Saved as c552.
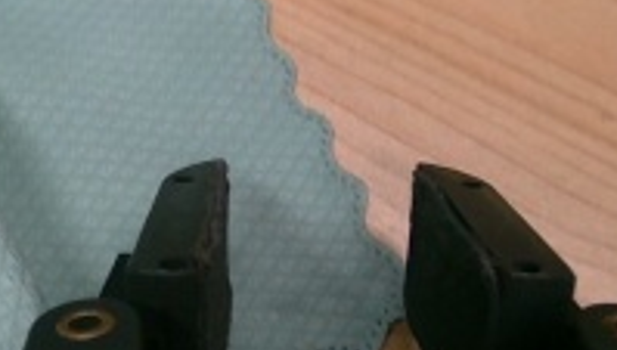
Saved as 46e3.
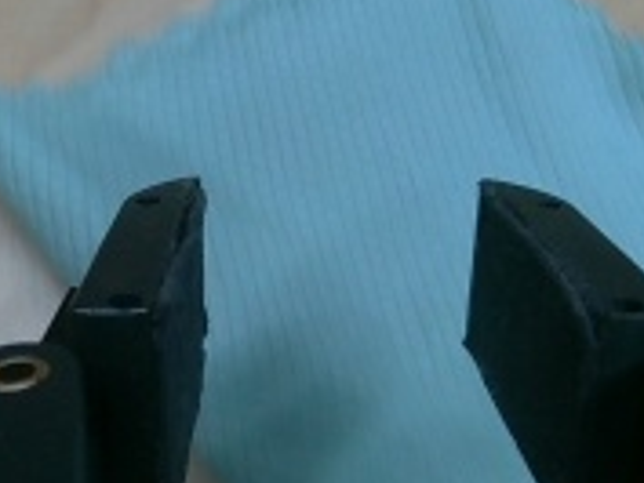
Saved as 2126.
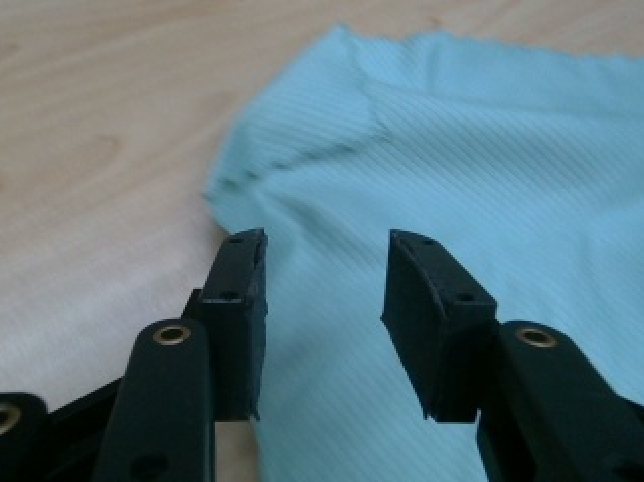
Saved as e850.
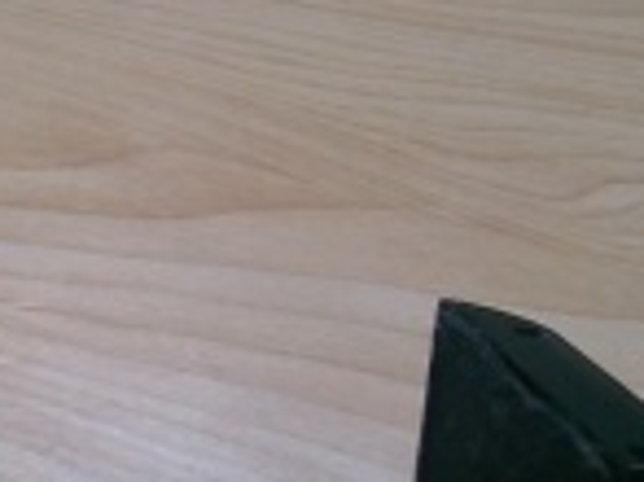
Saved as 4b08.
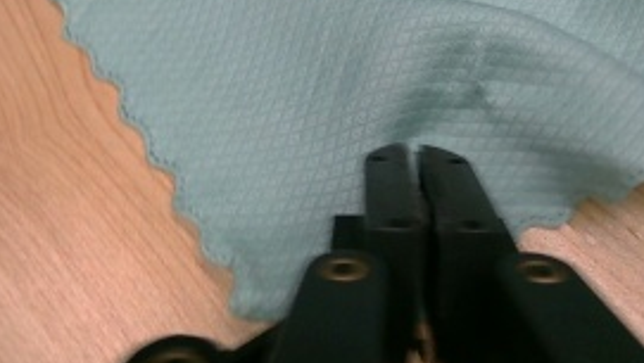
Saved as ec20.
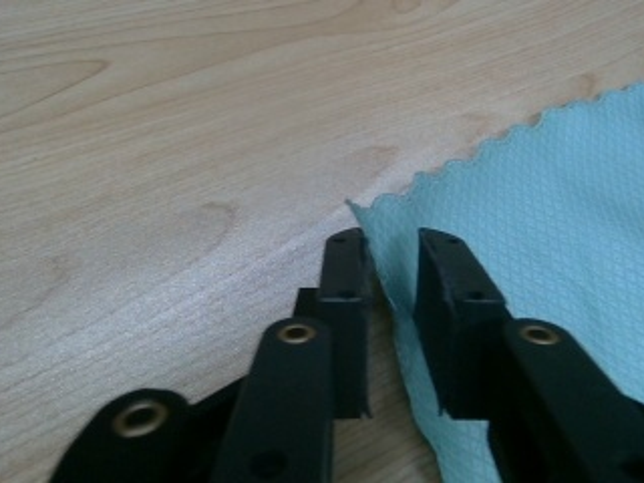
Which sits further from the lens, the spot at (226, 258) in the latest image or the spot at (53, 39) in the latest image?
The spot at (53, 39) in the latest image.
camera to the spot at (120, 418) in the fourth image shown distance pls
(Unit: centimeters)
17.1 centimetres.
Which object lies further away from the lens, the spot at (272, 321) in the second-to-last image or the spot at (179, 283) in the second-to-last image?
The spot at (179, 283) in the second-to-last image.
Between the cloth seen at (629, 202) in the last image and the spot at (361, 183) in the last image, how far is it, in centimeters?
8.4 centimetres.
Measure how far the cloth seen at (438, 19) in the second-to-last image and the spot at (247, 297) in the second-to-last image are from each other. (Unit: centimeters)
6.8 centimetres.
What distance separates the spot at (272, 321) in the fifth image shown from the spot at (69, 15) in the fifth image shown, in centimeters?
9.7 centimetres.
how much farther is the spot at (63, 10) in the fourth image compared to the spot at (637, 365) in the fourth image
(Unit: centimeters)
8.5 centimetres.
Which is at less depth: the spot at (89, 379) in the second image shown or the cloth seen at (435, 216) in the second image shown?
The spot at (89, 379) in the second image shown.
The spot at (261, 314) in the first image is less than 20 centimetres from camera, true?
Yes.
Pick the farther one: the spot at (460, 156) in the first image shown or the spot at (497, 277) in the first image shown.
The spot at (460, 156) in the first image shown.
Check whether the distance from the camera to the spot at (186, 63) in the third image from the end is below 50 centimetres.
Yes.
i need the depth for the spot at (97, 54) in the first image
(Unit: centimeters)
12.3 centimetres.
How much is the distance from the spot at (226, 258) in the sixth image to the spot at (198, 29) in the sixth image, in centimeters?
8.3 centimetres.
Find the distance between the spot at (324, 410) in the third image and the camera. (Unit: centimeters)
13.3 centimetres.
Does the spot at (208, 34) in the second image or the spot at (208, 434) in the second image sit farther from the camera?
The spot at (208, 34) in the second image.
